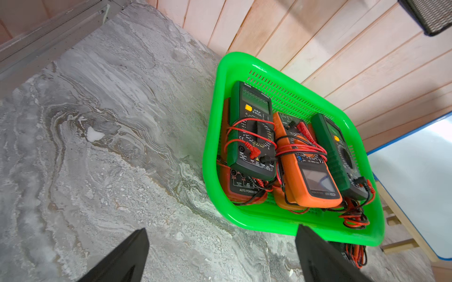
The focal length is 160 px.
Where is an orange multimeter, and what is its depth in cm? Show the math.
Position in the image: (311, 184)
Opposite edges: (275, 113), (318, 207)
Size in pixels = √((318 - 275)² + (207 - 113)²) = 103 px
Actual size ≈ 16.3 cm
Depth = focal length × actual size / size in pixels = 160 × 16.3 / 103 = 25.3 cm
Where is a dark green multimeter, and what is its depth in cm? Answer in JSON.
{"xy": [344, 170], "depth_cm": 27.6}
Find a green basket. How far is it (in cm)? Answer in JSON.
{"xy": [294, 100], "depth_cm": 34.0}
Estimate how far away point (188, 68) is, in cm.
33.8
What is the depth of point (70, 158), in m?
0.20
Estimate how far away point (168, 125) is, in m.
0.28
